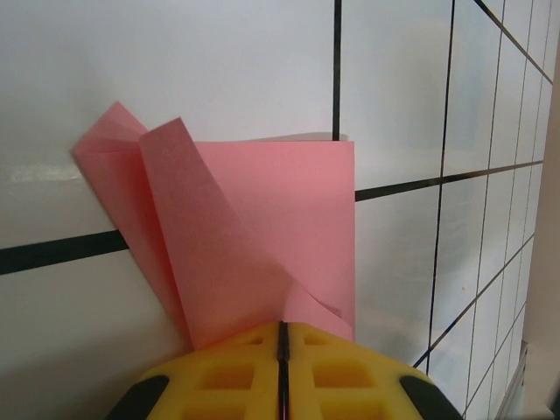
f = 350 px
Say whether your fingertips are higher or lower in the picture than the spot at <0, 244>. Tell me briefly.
In the picture, the fingertips appear lower than the spot at <0, 244>.
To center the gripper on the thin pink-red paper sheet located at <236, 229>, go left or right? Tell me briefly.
Left, as far as I can tell.
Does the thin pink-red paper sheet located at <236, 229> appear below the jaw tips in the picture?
No.
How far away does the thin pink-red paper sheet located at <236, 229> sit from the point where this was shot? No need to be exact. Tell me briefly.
8 cm from the camera.
